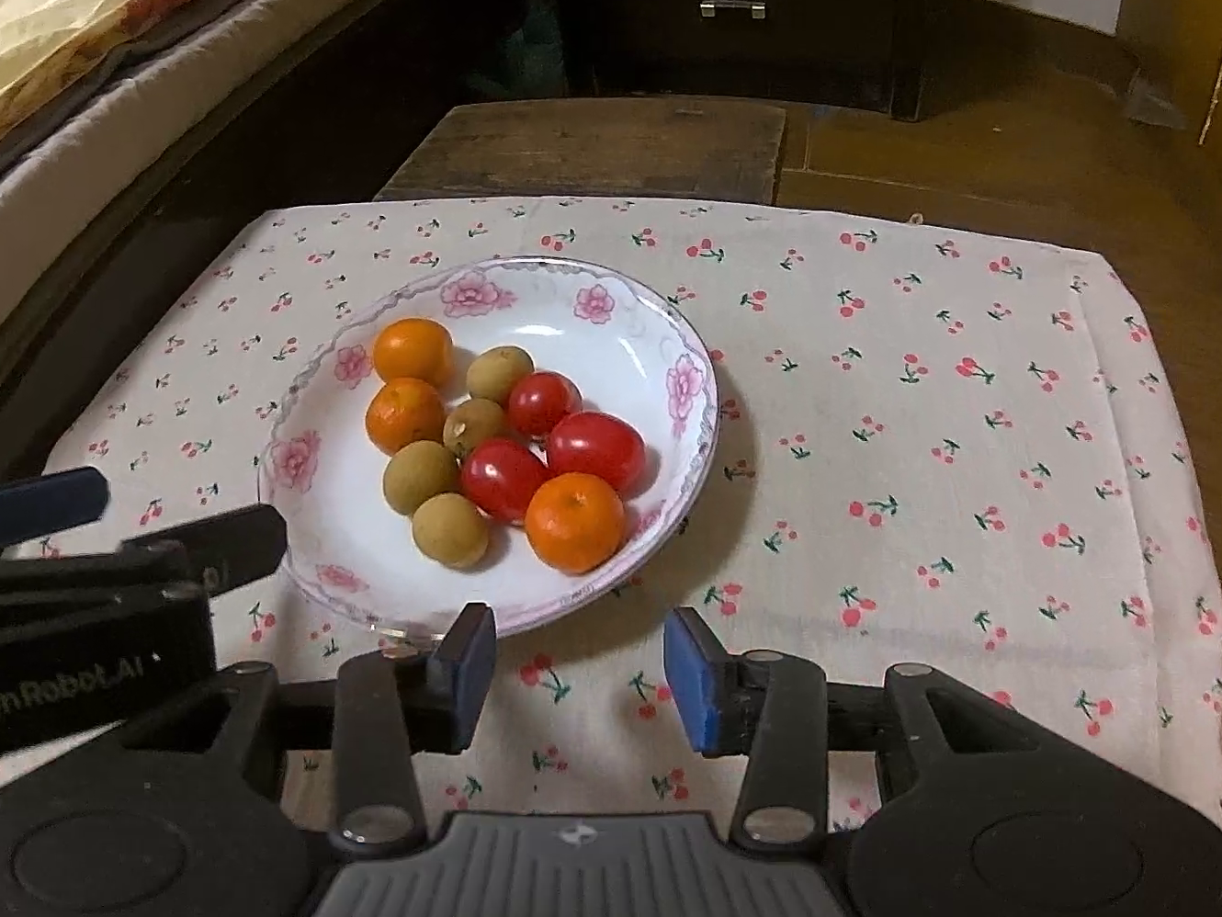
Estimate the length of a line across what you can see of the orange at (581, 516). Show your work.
True size: about 3.4 cm
Edges: (533, 549), (617, 493)
Size in the image = sqrt((617 - 533)^2 + (549 - 493)^2) = 101 px
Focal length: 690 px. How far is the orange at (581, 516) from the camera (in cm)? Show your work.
Depth = focal length * true size / size in the image = 690 * 3.4 / 101 = 23.2 cm
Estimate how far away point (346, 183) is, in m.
0.57
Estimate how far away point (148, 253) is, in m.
0.38
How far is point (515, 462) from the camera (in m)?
0.25
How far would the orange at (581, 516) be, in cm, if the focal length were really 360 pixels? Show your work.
Depth = focal length * true size / size in the image = 360 * 3.4 / 101 = 12.1 cm
